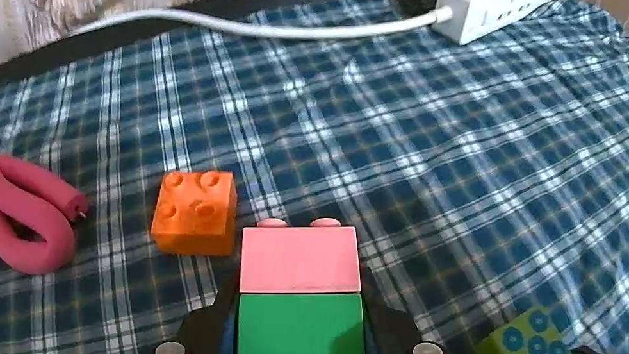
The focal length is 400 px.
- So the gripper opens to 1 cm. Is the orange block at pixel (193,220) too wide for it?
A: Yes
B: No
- A
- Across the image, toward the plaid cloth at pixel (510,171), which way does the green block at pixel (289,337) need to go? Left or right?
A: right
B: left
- A
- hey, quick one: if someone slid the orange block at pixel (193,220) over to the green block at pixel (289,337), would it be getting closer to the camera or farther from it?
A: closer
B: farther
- A
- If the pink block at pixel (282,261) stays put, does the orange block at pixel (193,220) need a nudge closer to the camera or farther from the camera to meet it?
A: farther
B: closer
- B
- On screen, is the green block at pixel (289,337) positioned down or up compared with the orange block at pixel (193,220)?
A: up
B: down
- B
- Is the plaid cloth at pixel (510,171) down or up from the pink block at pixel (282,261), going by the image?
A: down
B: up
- B
